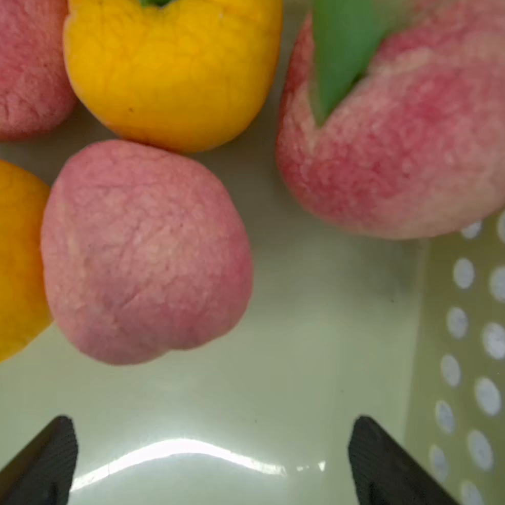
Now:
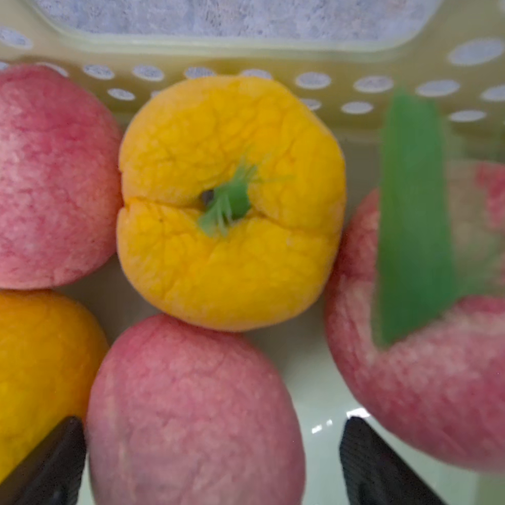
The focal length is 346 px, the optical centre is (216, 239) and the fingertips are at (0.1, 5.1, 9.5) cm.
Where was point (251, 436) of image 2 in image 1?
[190, 203]
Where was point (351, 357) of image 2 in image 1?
[296, 155]
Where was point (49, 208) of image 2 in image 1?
out of view
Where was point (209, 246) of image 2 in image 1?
[146, 24]
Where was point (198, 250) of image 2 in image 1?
[136, 29]
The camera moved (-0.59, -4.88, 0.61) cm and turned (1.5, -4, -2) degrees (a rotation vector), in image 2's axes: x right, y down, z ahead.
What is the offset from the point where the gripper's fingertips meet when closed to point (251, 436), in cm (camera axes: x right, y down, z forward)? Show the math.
Match in image 1: (190, 203)
Lens distortion: small
With the camera's turn undone = (190, 203) rotated by (-1.5, 4, 2) degrees = (215, 212)
Shift in y = 212 - 436 = -224 px
Pixels from centre = 212 - 239 = -27 px
Depth = (focal length × move down - pixels from centre × move ahead) / shift = (346 × (-4.88) - (-27) × 0.61) / (-224) = (-1688.48 - (-16.47)) / (-224) = -1672.01 / (-224) = 7.5 cm
Right of the camera ≈ 0.8 cm
Down from the camera ≈ 4.0 cm
Offset = (right, down, depth) - fingertips = (0.8, 4.0, 7.5) - (0.1, 5.1, 9.5) = (0.7, -1.1, -2.0) cm
Between the fingers? no
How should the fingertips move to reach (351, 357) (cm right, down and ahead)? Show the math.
Match in image 1: (296, 155)
Lens distortion: small
With the camera's turn undone = (296, 155) rotated by (-1.5, 4, 2) degrees = (324, 166)
Shift in y = 166 - 357 = -191 px
Pixels from centre = 166 - 239 = -73 px
Depth = (focal length × move down - pixels from centre × move ahead) / shift = (346 × (-4.88) - (-73) × 0.61) / (-191) = (-1688.48 - (-44.53)) / (-191) = -1643.95 / (-191) = 8.6 cm
Right of the camera = (x - centre x) × depth / focal length = (351 - 216) × 8.6 / 346 = 3.4 cm
Down from the camera = (y - centre y) × depth / focal length = (357 - 239) × 8.6 / 346 = 2.9 cm
Offset = (right, down, depth) - fingertips = (3.4, 2.9, 8.6) - (0.1, 5.1, 9.5) = (3.3, -2.2, -0.9) cm
Between the fingers? no
